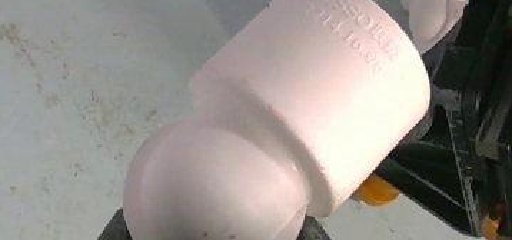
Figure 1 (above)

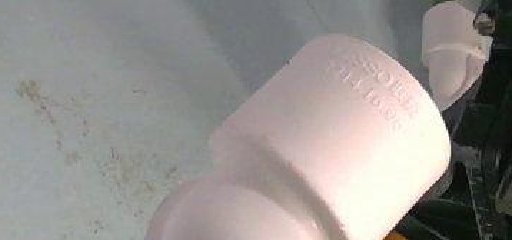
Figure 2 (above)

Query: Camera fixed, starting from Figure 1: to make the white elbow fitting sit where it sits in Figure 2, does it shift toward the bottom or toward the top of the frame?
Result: toward the bottom
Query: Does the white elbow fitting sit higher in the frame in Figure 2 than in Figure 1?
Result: no
